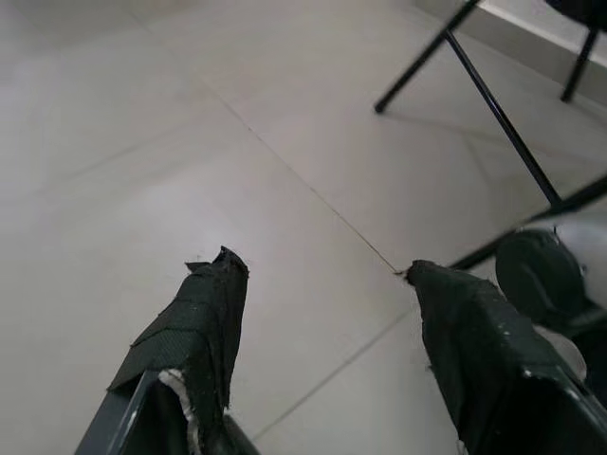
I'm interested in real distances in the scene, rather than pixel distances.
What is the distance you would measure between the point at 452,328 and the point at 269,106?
0.809 m

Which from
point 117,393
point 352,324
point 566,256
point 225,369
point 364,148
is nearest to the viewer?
point 117,393

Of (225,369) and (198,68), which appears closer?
(225,369)

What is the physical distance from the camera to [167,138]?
2.584ft

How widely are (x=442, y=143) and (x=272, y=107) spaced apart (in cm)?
36.6

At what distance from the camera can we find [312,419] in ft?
1.659

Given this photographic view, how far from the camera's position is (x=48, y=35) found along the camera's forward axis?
938 millimetres

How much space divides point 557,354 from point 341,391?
0.505 metres

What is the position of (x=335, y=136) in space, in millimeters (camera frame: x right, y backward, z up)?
(57, -804, 189)

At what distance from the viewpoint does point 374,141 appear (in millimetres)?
806

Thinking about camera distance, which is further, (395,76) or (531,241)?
(395,76)

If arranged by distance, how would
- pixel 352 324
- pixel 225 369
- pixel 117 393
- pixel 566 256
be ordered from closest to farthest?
pixel 117 393 < pixel 225 369 < pixel 566 256 < pixel 352 324

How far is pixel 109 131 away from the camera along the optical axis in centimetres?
79.4

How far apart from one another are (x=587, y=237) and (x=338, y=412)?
0.359 m

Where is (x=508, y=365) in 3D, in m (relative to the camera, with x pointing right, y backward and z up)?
(0.032, -0.062, -0.022)

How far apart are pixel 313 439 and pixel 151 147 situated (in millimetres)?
609

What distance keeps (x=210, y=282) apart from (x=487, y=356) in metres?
0.055

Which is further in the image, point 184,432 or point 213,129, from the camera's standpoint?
point 213,129

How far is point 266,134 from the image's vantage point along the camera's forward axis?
0.797 meters

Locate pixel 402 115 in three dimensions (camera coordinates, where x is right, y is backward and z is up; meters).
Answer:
(0.206, -0.843, 0.246)

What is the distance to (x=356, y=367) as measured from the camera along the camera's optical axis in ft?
1.788

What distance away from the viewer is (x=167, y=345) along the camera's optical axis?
6.5cm

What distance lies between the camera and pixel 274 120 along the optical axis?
0.813m
